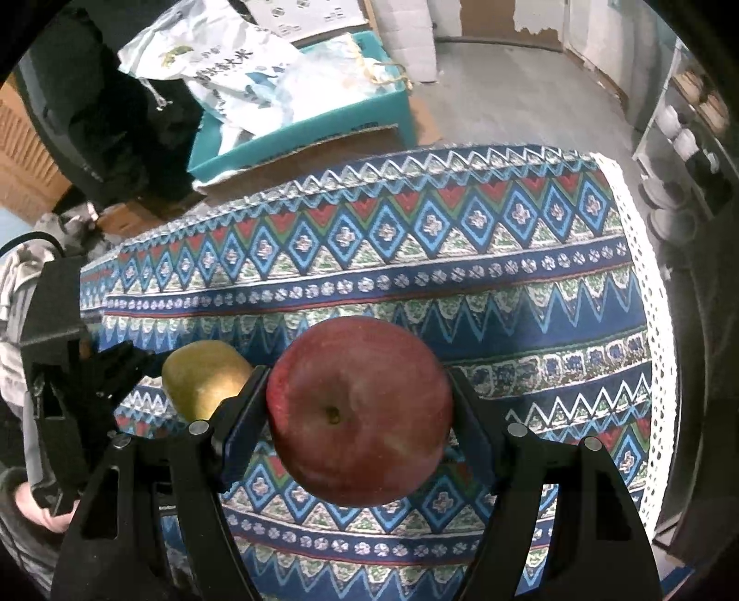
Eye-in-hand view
Comparing how far point [418, 494] and the red apple seen at [358, 412] are from the camera, the farther is point [418, 494].
From the look of it, point [182, 448] is 6.2cm from the camera.
The estimated distance from point [182, 448] to the red apple seen at [358, 412] is 5.5cm.
In terms of distance to the camera, between point [432, 172] and point [500, 457] the larger belongs to point [432, 172].
Of the two, point [173, 332] and point [464, 75], the one nearest the camera is point [173, 332].
Point [500, 457] lies at a distance from point [578, 305] of about 16.0cm.
In this image, the depth of point [578, 305] is roughly 16.1cm.
